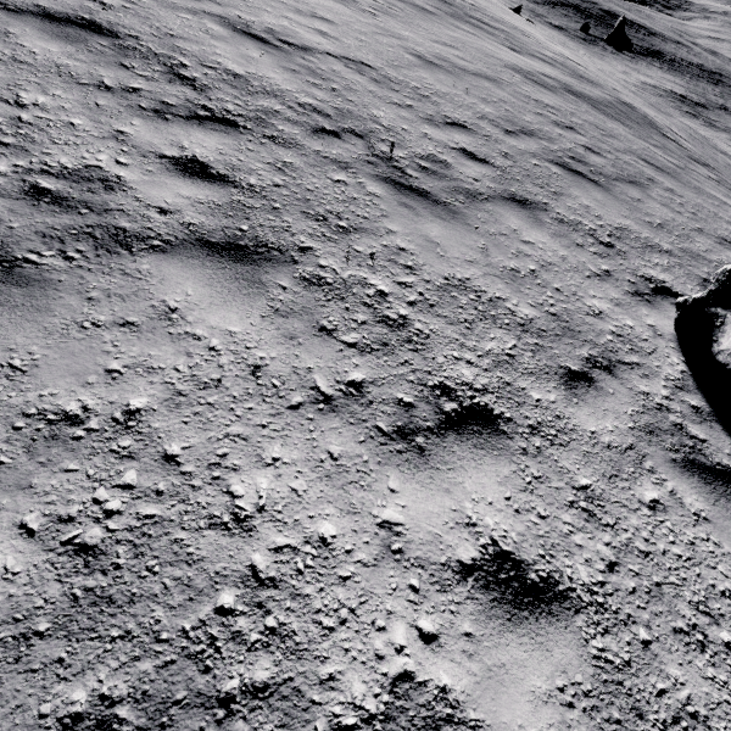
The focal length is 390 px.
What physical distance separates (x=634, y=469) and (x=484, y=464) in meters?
1.33

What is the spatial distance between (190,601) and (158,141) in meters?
3.91

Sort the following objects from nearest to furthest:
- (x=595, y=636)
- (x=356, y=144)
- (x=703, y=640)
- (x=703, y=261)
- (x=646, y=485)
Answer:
(x=595, y=636)
(x=703, y=640)
(x=646, y=485)
(x=356, y=144)
(x=703, y=261)

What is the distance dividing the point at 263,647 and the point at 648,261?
655cm

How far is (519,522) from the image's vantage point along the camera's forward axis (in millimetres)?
2387

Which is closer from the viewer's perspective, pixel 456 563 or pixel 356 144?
pixel 456 563

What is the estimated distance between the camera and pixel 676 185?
881 cm

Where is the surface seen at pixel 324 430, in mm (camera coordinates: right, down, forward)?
(-250, 401, 2383)

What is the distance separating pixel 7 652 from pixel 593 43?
93211mm

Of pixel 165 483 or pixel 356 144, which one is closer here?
pixel 165 483

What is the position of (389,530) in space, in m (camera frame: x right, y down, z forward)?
(0.13, 0.90, 2.11)

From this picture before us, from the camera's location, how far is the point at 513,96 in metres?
8.83

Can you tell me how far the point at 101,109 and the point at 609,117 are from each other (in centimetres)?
1366

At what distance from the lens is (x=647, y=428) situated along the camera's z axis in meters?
3.32

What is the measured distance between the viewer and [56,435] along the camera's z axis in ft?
6.27

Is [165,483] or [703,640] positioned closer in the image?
[165,483]

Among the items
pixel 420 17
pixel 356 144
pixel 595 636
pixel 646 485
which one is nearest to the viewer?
pixel 595 636

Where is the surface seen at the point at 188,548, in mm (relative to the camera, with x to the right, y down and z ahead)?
(-814, 843, 1787)

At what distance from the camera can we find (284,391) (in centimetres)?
247

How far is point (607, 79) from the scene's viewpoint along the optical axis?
18.1 m

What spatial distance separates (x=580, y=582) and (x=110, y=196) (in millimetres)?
4211

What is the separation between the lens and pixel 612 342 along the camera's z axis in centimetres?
399

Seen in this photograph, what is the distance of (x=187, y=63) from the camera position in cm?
485
